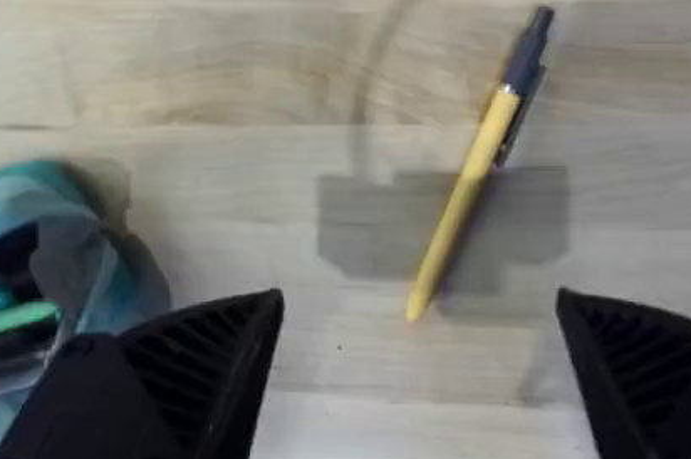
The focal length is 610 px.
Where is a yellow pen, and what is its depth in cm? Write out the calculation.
Location: (522, 77)
Edges: (413, 321), (551, 8)
Apparent size = √((551 - 413)² + (321 - 8)²) = 342 px
True size ≈ 14.6 cm
Distance from the camera = focal length · true size / apparent size = 610 · 14.6 / 342 = 26.0 cm
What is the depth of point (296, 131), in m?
0.275
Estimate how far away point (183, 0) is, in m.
0.265
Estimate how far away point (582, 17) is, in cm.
24.2
